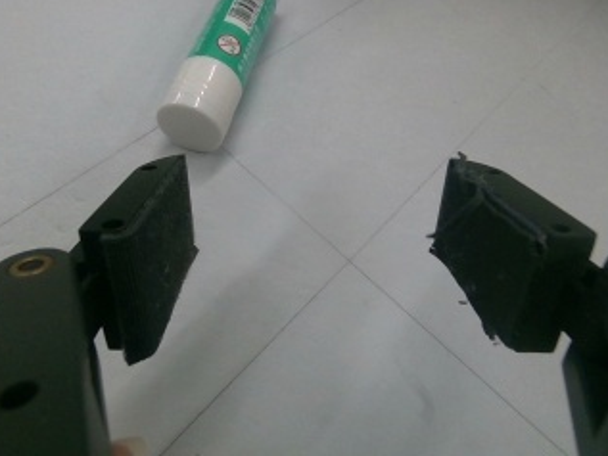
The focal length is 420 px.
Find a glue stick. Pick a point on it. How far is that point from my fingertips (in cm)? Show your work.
Where the fingertips would meet: at (306, 208), depth ≈ 10.8 cm
Glue stick: at (196, 112), depth ≈ 14.6 cm
Ahead = object depth − fingertip depth = 14.6 − 10.8 = 3.8 cm
Right of the fingertips ≈ -3.7 cm
Down from the fingertips ≈ -3.5 cm
Total distance = √(ahead² + right² + down²) = √(3.8² + (-3.7)² + (-3.5)²) = 6.4 cm
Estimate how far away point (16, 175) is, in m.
0.151
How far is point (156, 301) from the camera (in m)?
0.086
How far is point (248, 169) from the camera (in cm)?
16.4
